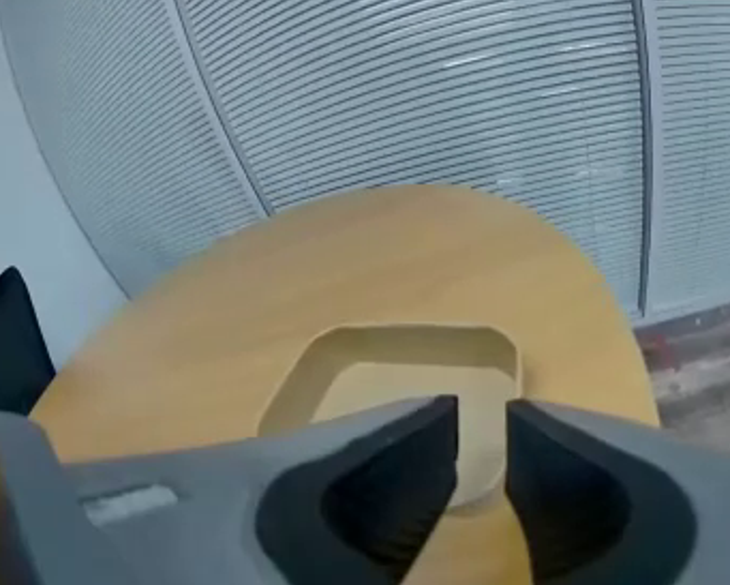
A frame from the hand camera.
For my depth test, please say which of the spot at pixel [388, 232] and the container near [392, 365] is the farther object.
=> The spot at pixel [388, 232].
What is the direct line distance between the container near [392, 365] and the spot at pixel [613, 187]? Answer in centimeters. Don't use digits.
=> Eighty-five centimetres.
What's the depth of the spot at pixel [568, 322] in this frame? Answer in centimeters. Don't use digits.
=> Twenty-four centimetres.
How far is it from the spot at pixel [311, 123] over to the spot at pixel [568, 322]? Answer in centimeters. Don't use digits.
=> Eighty-five centimetres.
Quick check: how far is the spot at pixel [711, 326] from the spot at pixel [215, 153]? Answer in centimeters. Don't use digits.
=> One hundred eighty-five centimetres.
